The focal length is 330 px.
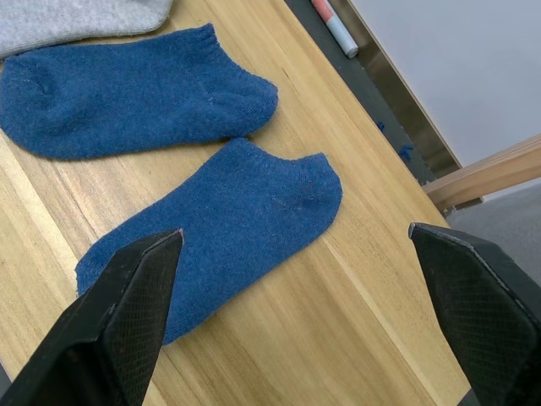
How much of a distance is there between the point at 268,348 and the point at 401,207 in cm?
15.6

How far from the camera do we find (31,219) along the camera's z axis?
18.6cm

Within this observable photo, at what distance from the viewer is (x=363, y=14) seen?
0.986 meters

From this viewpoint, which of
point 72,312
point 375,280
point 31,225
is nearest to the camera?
point 72,312

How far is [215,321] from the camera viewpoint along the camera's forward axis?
0.663ft

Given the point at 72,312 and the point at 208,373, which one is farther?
the point at 208,373

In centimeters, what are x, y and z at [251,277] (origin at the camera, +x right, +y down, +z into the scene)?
(-1.2, 4.9, 20.8)

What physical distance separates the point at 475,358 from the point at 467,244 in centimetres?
2.5

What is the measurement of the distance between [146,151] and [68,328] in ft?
0.580

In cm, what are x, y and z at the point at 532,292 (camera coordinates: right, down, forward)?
(5.0, 1.8, 6.2)

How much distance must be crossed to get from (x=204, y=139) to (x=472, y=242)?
0.188 meters

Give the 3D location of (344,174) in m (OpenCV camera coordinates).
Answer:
(0.060, -0.021, 0.268)

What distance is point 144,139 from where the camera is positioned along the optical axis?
0.710 ft

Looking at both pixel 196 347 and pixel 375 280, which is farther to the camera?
pixel 375 280

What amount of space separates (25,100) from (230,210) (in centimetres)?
13.8

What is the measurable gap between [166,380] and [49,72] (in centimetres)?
20.1

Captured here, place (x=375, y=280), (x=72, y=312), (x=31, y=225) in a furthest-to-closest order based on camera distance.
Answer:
(x=375, y=280)
(x=31, y=225)
(x=72, y=312)

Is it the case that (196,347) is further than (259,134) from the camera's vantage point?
No

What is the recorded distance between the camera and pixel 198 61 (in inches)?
9.87

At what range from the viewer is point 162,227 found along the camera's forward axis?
0.200 m

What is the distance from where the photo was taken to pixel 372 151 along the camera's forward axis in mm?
285

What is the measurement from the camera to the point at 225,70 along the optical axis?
25.5cm

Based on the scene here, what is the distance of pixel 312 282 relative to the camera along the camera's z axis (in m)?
0.229
